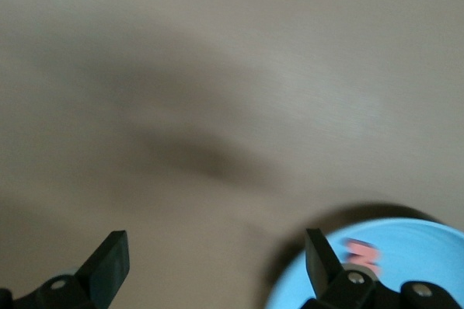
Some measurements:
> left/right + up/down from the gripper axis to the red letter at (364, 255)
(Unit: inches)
The gripper should go 4.5 inches to the right and 2.1 inches down.
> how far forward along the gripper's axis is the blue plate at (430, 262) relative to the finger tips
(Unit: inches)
2.8 inches forward.
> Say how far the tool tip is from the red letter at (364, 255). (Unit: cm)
I'd put it at 14.3 centimetres.
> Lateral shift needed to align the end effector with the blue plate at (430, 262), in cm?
Approximately 16.9 centimetres to the right.
